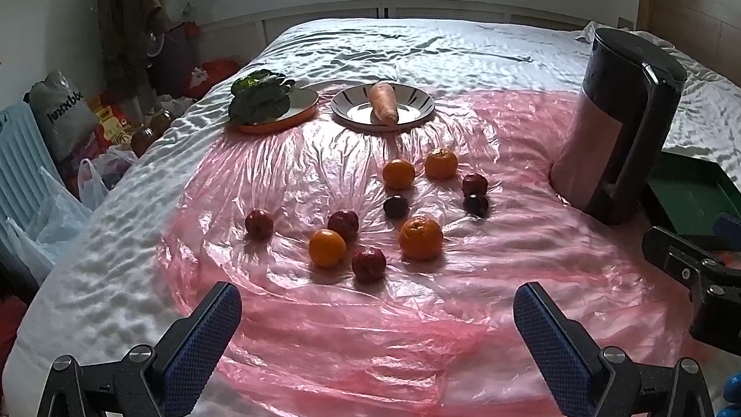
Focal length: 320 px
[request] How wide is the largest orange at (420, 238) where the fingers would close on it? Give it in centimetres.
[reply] 4.4 cm
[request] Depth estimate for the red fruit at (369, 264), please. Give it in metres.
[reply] 0.294 m
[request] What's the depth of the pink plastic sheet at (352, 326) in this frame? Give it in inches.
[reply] 9.7 in
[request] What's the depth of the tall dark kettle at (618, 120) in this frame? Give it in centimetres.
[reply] 27.9 cm
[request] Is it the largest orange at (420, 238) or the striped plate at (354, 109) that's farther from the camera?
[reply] the striped plate
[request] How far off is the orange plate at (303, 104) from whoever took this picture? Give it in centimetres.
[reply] 59.5 cm
